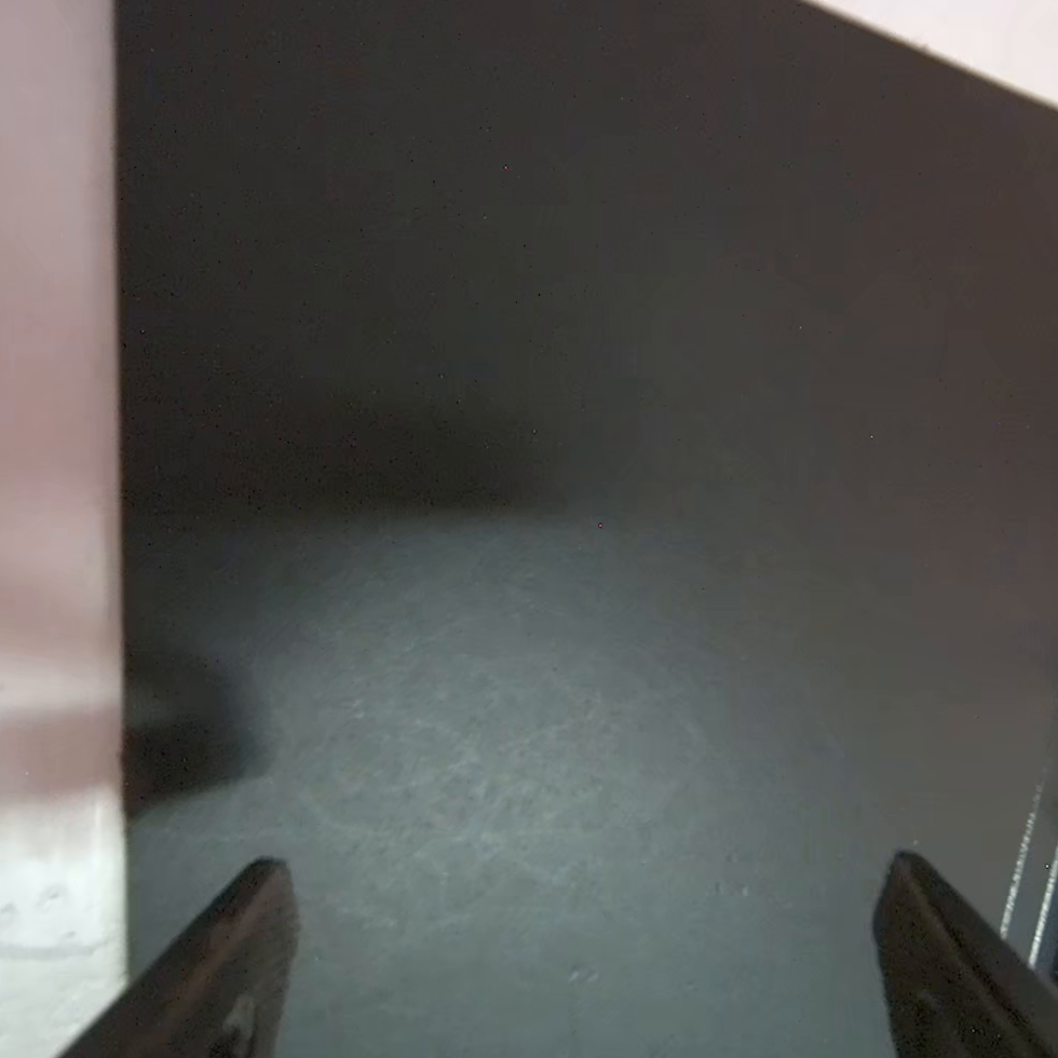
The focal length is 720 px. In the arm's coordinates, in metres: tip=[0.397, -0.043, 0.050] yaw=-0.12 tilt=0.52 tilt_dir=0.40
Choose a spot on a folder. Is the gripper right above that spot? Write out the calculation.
Folder: at (485, 735)
Going straight down, the gripper lands at: (469, 763)
Offset right in the image ≈ 0.002 m
Offset up in the image ≈ 0.004 m
Image right, in the arm's axes = (cos(yaw), sin(yaw)) = (cos(-0.12), sin(-0.12)) = (0.993, -0.120)
Image up, in the arm's axes = (-sin(yaw), cos(yaw)) = (0.120, 0.993)
Move = offset right × image right + offset up × image up = 0.002 × (0.993, -0.120) + 0.004 × (0.120, 0.993) = (0.002, 0.004) m
Goal = tip + move = (0.397, -0.043) + (0.002, 0.004) = (0.399, -0.039) m
Length of the move = √(0.002² + 0.004²) = 0.004 m
Lined up (within 0.02 m)? 0.004 < 0.02, so yes
